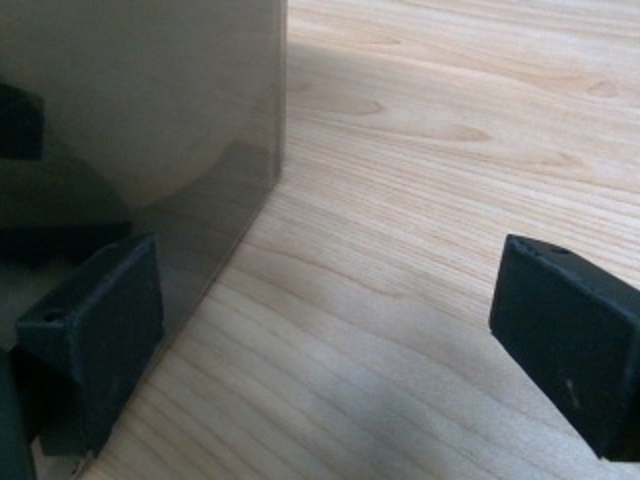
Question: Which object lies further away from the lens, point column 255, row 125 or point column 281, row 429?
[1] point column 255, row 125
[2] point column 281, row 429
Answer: 1

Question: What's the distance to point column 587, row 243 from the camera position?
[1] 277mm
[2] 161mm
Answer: 2

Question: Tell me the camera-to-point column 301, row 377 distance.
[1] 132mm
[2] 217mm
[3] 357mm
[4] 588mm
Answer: 1

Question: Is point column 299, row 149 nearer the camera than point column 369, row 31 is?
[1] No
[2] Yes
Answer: 2

